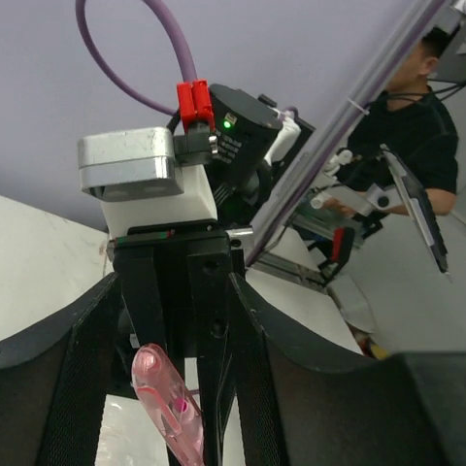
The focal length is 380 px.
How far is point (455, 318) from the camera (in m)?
2.157
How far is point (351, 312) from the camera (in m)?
2.559
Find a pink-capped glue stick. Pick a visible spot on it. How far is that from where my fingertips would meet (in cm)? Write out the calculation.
Where the fingertips would meet: pixel (169, 298), depth ≈ 14.8 cm
Pink-capped glue stick: pixel (161, 390), depth ≈ 18.8 cm
Ahead = object depth - fingertip depth = 18.8 - 14.8 = 4.0 cm
Right of the fingertips ≈ -0.6 cm
Down from the fingertips ≈ 5.3 cm
Total distance = √(ahead² + right² + down²) = √(4.0² + (-0.6)² + 5.3²) = 6.7 cm
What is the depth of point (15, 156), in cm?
68.8
